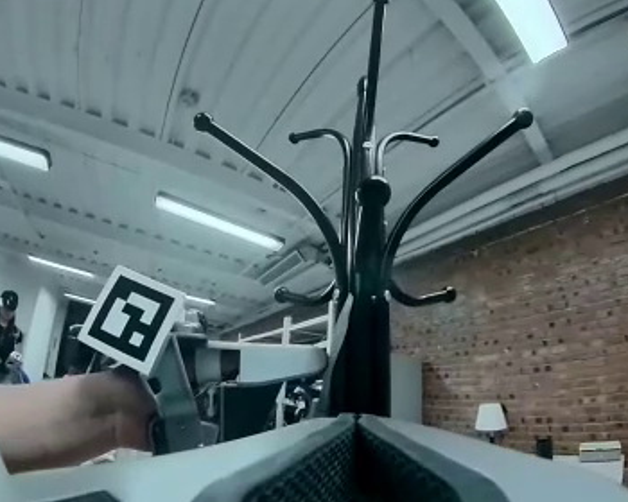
<question>Out of the spot at 546,449 and the spot at 148,377, which is closer in? Return JSON.</question>
<answer>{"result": "spot at 148,377"}</answer>
<question>between the spot at 151,241 and the spot at 532,219 which is further from camera
Return JSON.</question>
<answer>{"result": "spot at 151,241"}</answer>
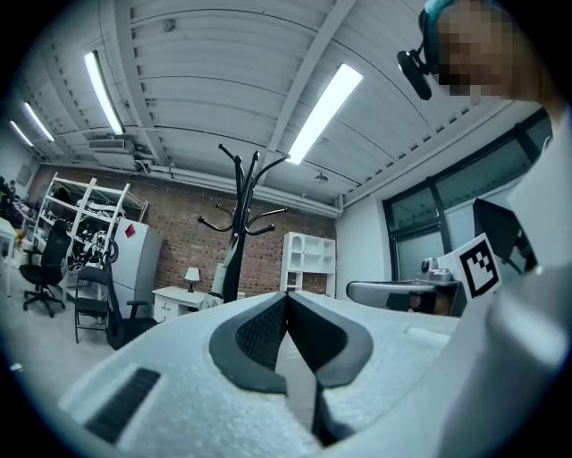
<question>Out of the spot at 337,257 and the spot at 359,189, which is closer in? Return JSON.</question>
<answer>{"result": "spot at 359,189"}</answer>
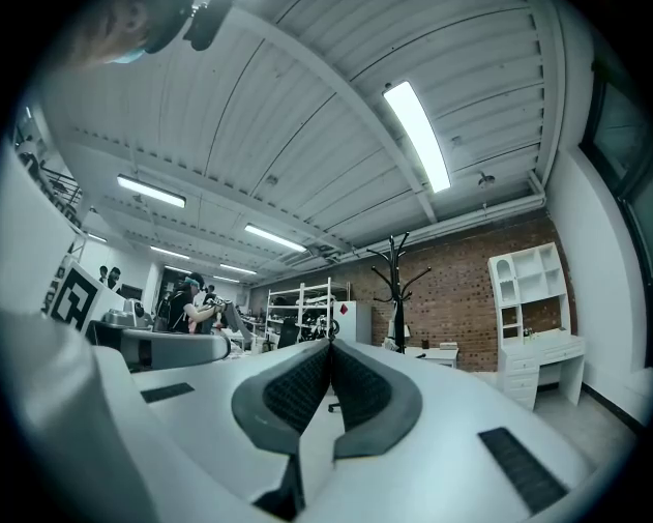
<question>Out of the spot at 319,289 and the spot at 253,183, which is closer in? Return JSON.</question>
<answer>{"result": "spot at 253,183"}</answer>
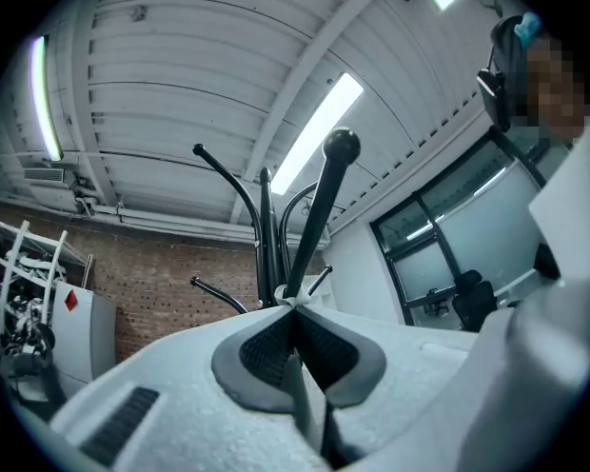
<question>Out of the spot at 398,202 and the spot at 200,196, which is closer in? Return JSON.</question>
<answer>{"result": "spot at 200,196"}</answer>
